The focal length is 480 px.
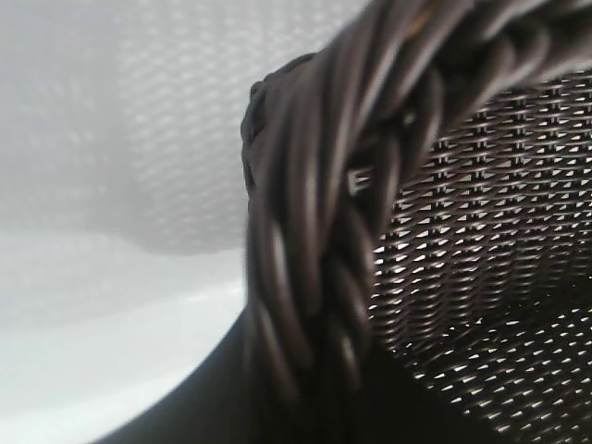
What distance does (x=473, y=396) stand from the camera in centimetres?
21.6

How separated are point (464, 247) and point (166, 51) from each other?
0.162 meters

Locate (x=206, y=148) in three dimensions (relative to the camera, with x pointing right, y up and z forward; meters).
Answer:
(-0.046, 0.030, 0.233)

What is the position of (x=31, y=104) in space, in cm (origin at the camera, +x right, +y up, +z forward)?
(-10.9, 4.3, 19.5)

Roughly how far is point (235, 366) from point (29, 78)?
16.7 cm

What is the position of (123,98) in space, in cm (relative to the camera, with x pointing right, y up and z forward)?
(-7.8, 4.9, 20.9)

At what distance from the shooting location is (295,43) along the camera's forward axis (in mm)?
240

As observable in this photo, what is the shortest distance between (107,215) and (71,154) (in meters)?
0.032

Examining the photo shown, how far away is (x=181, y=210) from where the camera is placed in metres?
0.236

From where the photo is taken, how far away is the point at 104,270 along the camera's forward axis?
0.226 metres

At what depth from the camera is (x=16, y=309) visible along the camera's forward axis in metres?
0.213

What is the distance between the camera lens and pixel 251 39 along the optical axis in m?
0.229

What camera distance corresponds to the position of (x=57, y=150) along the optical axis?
8.01 inches

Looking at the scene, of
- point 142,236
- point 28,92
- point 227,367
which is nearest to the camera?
point 227,367

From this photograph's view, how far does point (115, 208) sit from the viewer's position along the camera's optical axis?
221 mm

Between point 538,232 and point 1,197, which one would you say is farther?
point 538,232

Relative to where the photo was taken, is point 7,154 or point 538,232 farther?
point 538,232

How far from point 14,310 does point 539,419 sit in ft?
0.786

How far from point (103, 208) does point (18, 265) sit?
0.042m

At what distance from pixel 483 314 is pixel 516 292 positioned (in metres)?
0.022

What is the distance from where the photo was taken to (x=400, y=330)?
0.219m

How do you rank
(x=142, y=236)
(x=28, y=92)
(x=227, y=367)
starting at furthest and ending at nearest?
(x=142, y=236)
(x=28, y=92)
(x=227, y=367)
